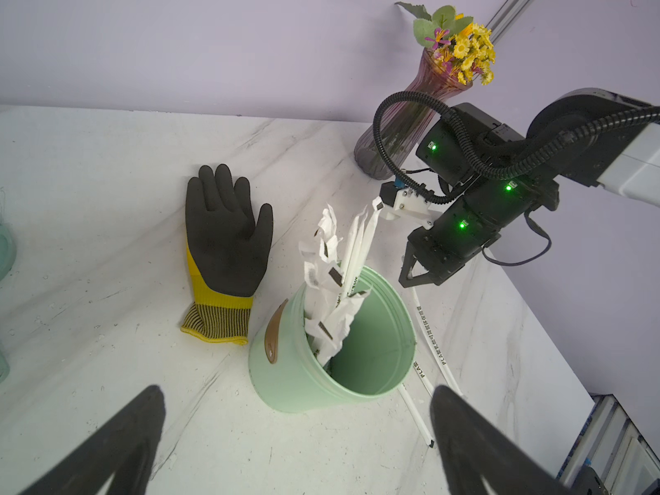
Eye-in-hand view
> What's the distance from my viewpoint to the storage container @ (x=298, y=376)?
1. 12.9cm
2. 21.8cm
2.
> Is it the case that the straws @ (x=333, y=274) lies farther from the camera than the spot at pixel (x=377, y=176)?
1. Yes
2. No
2.
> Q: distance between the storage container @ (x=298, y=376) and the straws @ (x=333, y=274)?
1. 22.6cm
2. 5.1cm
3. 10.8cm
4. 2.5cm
3.
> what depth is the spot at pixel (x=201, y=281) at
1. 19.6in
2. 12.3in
2.
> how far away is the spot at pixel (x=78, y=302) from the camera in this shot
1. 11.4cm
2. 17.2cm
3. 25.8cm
3.
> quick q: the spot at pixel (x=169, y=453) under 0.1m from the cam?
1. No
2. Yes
1.
